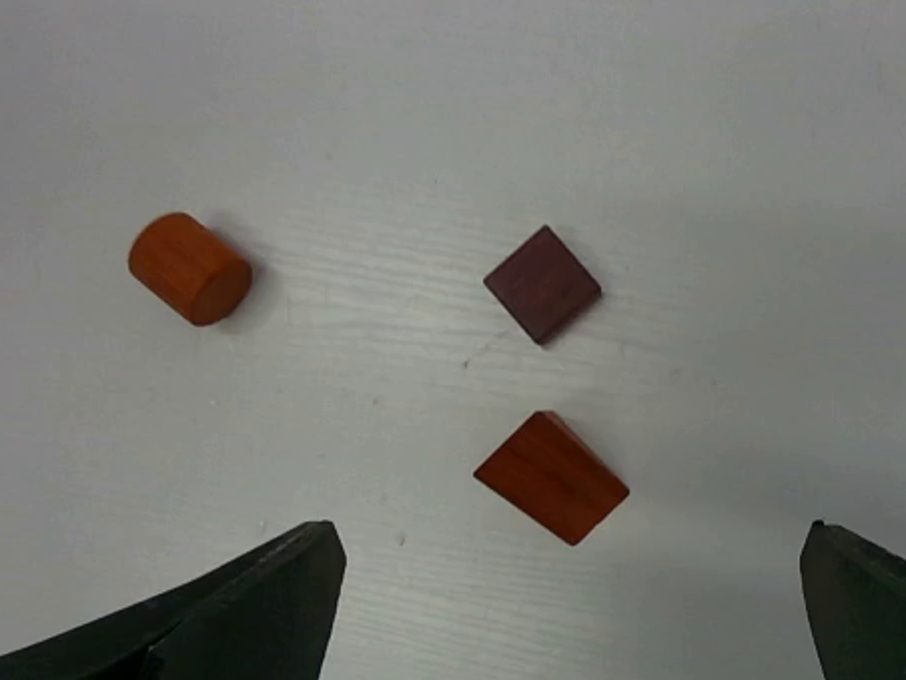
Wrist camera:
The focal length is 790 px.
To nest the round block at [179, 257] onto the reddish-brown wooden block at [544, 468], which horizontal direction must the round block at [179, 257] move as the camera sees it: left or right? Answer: right
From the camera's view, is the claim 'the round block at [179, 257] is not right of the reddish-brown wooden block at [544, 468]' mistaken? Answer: no
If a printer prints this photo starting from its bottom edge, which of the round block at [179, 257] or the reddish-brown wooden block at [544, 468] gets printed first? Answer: the reddish-brown wooden block
